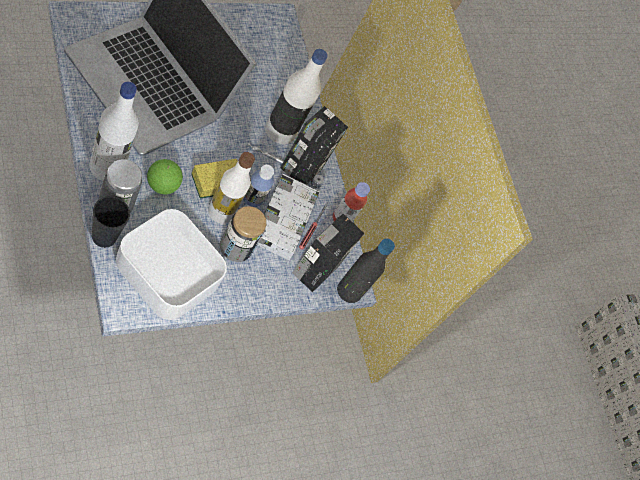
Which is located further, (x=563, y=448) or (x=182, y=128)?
(x=563, y=448)

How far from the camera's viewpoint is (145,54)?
2.402 m

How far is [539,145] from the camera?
11.517ft

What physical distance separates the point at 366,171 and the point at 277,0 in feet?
2.933

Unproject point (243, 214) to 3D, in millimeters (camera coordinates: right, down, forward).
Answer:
(-159, -53, 2156)

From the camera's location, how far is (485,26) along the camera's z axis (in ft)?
12.088

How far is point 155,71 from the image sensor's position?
2.390m

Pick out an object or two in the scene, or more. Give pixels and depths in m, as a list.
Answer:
- laptop [166,68]: 2.404 m

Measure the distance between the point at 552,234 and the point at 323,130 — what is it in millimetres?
1359

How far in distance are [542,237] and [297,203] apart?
4.181 feet

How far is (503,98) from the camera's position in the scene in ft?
11.665

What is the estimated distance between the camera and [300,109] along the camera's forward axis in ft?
7.551

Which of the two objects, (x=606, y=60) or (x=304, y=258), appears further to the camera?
(x=606, y=60)

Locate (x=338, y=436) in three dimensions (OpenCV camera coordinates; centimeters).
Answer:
(5.0, 53.1, 280.6)

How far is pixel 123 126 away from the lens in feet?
6.783

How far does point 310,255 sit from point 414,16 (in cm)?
70.6

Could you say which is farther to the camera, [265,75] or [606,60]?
[606,60]

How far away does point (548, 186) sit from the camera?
135.47 inches
